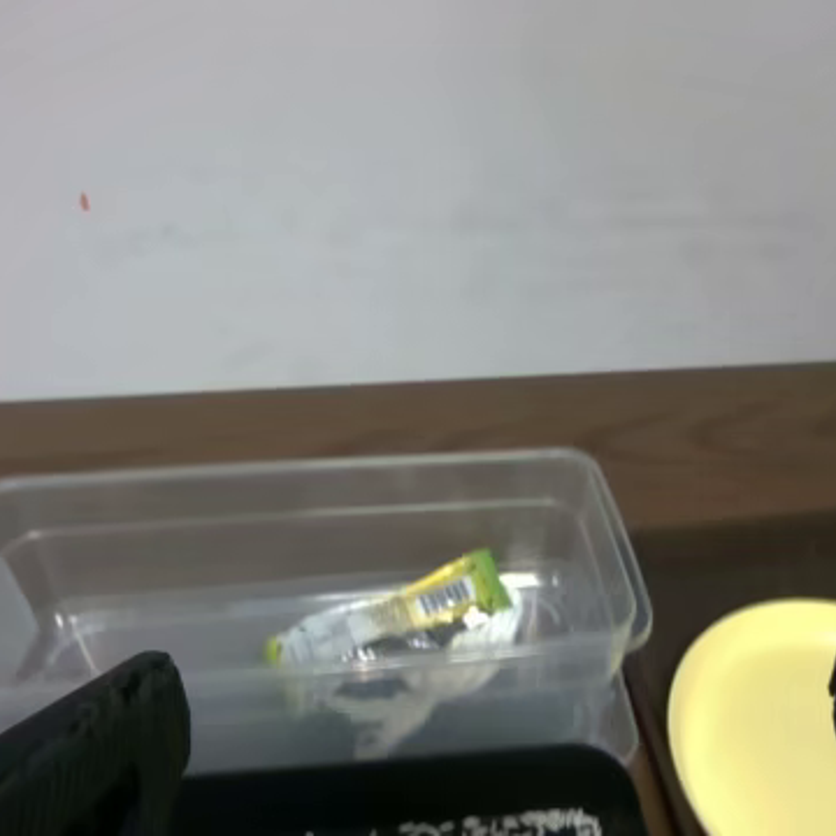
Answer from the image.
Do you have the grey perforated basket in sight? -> No
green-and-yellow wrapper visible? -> Yes
